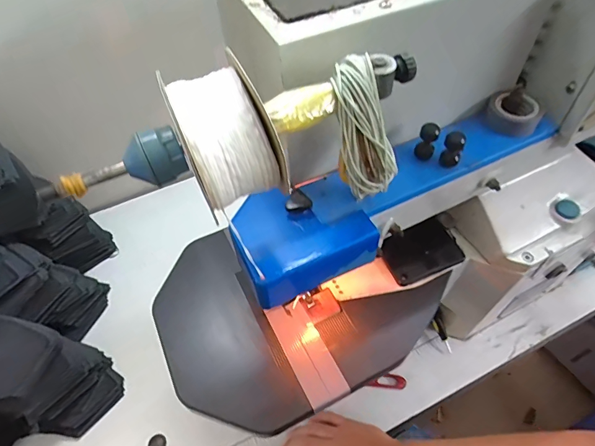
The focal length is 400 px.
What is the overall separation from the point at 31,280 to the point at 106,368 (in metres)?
0.158

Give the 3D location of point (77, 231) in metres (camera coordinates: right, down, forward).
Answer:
(-0.347, 0.013, 0.626)

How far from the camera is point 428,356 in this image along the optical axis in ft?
1.849

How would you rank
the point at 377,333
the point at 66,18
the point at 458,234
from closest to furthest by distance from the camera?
the point at 377,333, the point at 458,234, the point at 66,18

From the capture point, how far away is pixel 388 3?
28.5 cm

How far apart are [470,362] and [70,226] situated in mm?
627

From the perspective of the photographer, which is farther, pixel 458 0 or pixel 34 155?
pixel 34 155

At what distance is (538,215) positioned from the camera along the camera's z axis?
42.4 cm

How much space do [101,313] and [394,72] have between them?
0.574m

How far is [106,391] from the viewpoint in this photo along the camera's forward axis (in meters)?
0.542

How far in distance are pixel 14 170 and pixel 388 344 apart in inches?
19.98

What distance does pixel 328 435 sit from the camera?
0.484 metres

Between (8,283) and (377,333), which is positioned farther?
(8,283)

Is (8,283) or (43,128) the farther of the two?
(43,128)

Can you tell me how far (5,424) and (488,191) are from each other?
2.104 feet

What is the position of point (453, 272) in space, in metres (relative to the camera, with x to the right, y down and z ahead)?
(0.174, 0.055, 0.444)

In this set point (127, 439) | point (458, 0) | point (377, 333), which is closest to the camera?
point (458, 0)

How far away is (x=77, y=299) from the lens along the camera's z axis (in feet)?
1.956

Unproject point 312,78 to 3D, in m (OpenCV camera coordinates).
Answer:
(0.011, -0.105, 0.287)

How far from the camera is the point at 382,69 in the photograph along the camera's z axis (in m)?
0.250

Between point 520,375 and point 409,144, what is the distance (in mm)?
1064

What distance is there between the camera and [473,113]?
1.323 ft

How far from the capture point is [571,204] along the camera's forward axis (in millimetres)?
431
